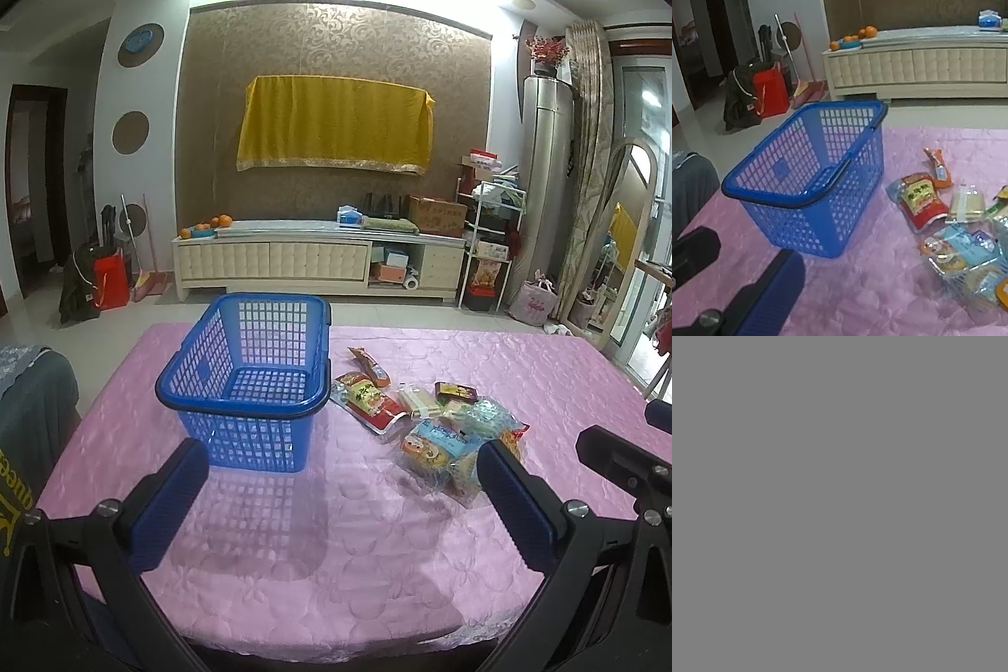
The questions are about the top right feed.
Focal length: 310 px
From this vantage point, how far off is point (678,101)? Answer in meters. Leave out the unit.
2.85
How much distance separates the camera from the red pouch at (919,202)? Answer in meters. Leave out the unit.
0.44
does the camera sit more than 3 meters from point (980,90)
No.
